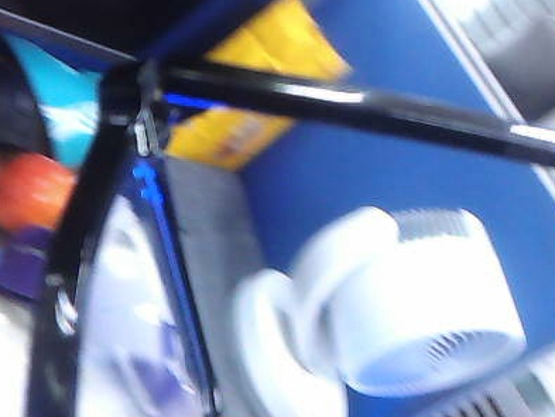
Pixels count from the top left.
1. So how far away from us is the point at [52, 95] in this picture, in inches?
It's roughly 26.9 in from the lens.
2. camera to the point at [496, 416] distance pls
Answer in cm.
It's 213.0 cm away.
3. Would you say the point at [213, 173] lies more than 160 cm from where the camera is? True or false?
false
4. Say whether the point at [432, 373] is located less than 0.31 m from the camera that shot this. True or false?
false
